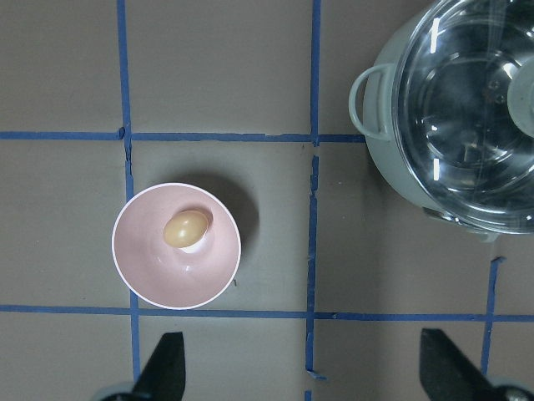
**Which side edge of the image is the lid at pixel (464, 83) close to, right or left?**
right

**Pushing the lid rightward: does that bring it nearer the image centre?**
no

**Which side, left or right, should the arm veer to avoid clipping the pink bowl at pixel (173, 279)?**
right

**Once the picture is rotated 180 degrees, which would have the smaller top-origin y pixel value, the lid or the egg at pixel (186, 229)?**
the egg

